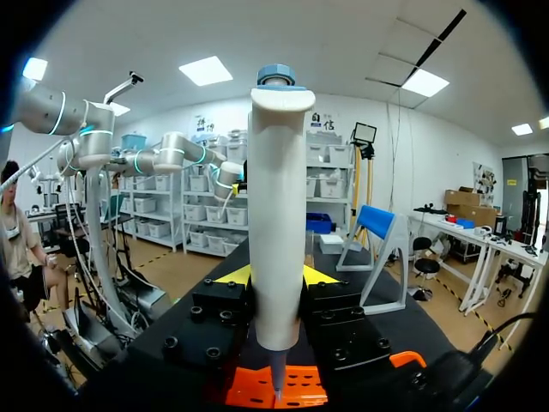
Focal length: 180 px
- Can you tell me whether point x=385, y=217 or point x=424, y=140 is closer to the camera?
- Point x=385, y=217.
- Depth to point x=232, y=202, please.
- 283 cm.
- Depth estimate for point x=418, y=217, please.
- 196 cm.
